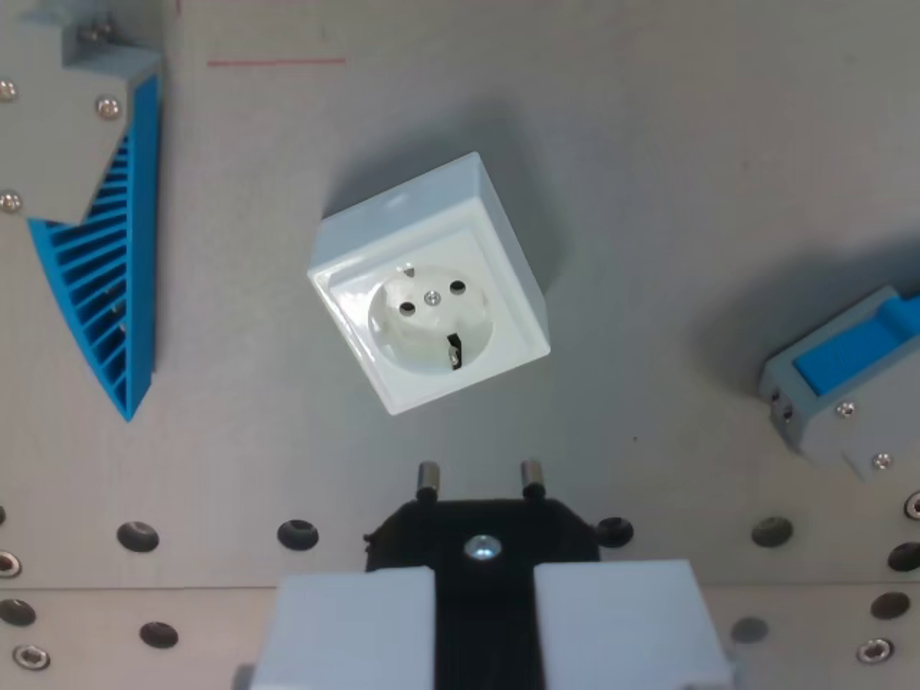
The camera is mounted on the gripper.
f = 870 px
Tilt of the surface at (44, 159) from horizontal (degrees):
3
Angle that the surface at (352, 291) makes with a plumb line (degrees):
82
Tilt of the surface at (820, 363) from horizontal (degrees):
87
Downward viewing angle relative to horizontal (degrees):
62
